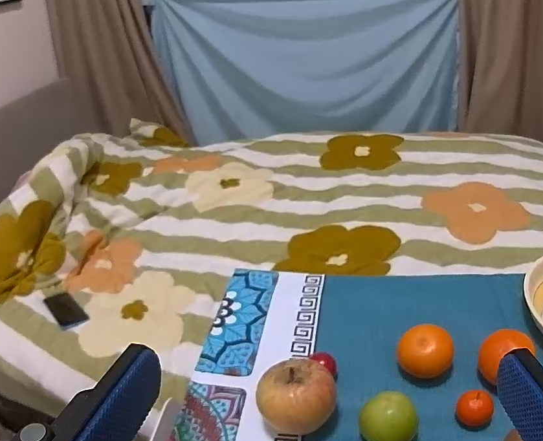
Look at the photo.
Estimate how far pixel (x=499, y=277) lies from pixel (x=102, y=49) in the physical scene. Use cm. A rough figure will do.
about 175 centimeters
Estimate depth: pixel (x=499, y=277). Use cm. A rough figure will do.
about 47 centimeters
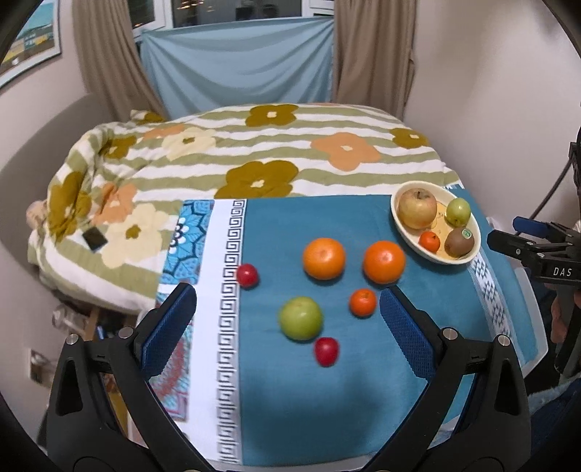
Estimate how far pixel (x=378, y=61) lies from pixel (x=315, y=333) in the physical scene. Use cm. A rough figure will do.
about 162 centimeters
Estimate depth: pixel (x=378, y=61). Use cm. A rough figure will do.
about 113 centimeters
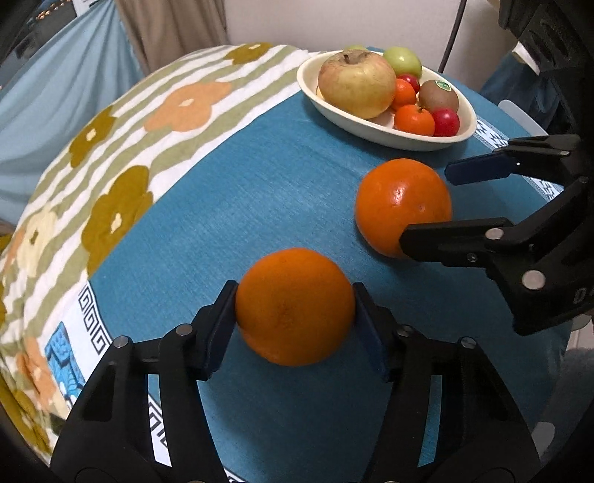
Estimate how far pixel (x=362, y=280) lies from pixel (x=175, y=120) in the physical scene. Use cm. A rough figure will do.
about 64 centimeters
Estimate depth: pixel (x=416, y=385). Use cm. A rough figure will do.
about 5 centimeters
